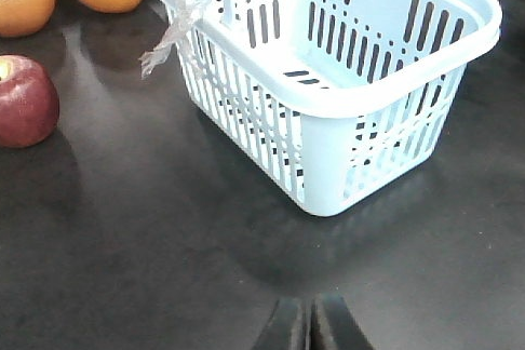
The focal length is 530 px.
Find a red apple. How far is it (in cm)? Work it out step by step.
Pixel: (16, 98)
Opposite edges: (17, 55), (17, 147)
Size in pixels = 147 - 55 = 92 px
Real size ≈ 8.3 cm
Depth = focal length × real size / size in pixels = 530 × 8.3 / 92 = 47.8 cm
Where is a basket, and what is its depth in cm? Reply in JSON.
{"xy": [326, 66], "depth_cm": 58.4}
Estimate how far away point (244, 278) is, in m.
0.416
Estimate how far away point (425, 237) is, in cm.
44.5
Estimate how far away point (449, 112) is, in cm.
55.1
